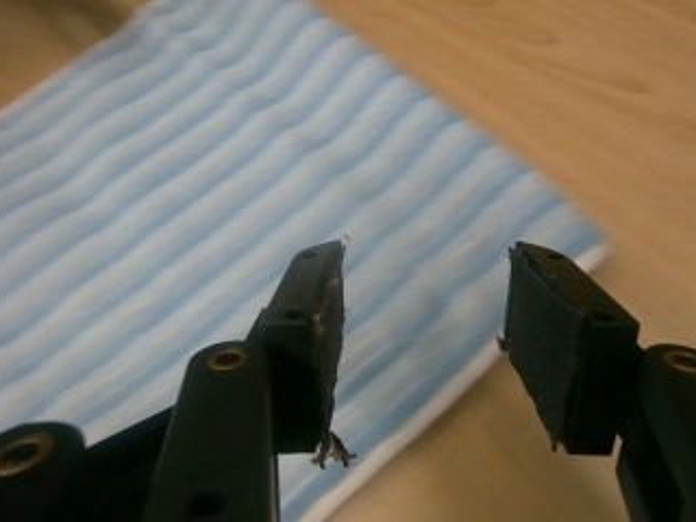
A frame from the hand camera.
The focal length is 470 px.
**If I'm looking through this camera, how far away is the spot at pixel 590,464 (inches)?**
approx. 6.0 inches

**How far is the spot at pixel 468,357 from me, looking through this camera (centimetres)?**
approx. 17.4 centimetres

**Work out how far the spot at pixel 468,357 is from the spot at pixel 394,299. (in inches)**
approx. 1.4 inches

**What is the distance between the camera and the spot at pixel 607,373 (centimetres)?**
approx. 7.0 centimetres

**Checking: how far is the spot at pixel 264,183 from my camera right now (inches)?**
approx. 8.7 inches

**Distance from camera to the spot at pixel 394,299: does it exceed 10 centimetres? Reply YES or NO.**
YES

